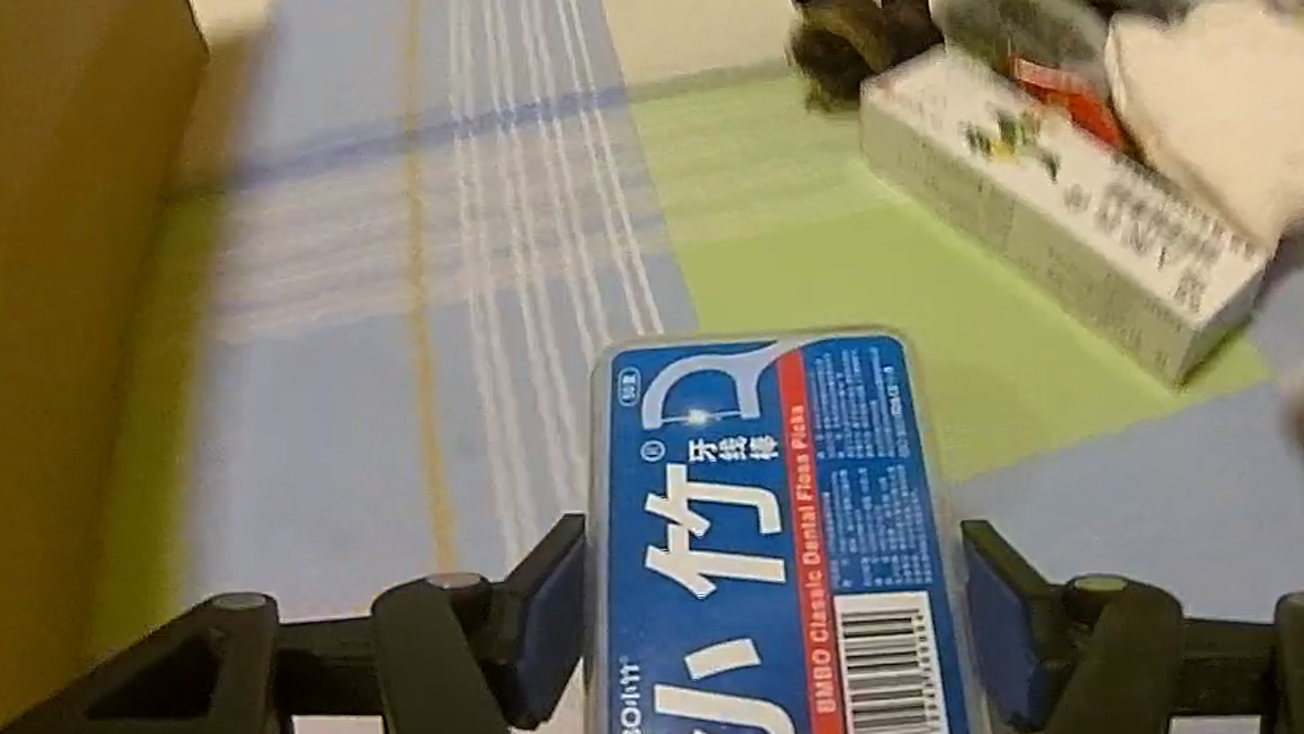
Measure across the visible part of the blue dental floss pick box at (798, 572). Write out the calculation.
Physical size ≈ 5.0 cm
Opposite edges: (587, 578), (952, 568)
Size in pixels = √((952 − 587)² + (578 − 568)²) = 365 px
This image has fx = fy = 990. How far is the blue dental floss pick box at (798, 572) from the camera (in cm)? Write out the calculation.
Depth = focal length × physical size ÷ size in pixels = 990 × 5.0 ÷ 365 = 13.6 cm
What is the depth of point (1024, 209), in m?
0.27
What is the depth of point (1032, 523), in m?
0.23
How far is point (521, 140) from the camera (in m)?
0.32
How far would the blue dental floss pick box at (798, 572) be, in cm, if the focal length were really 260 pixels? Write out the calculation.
Depth = focal length × physical size ÷ size in pixels = 260 × 5.0 ÷ 365 = 3.6 cm
